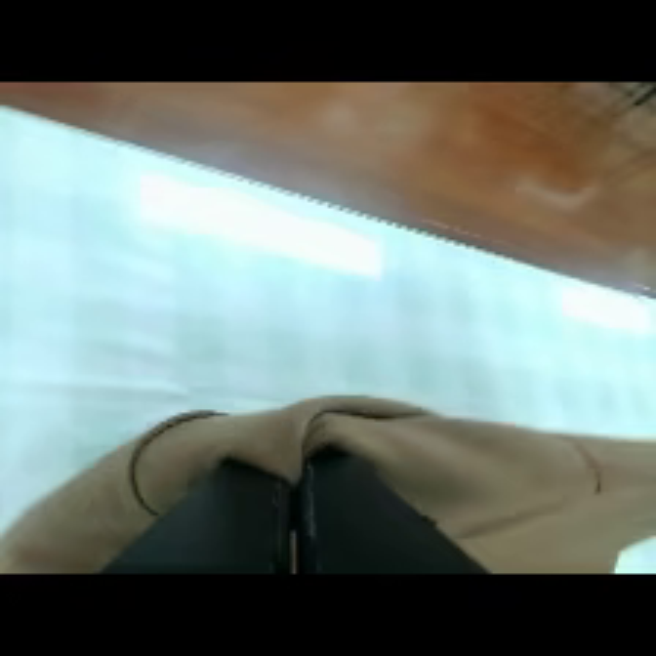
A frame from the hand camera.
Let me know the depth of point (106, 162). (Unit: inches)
It's about 21.0 in away.
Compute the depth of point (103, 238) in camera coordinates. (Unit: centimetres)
I'd say 50.8 cm.
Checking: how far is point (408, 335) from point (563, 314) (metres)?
About 0.280 m, straight-line.
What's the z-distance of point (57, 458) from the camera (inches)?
About 16.7 in from the camera.
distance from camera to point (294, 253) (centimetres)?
61.3 cm.
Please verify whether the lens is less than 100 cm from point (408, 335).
yes
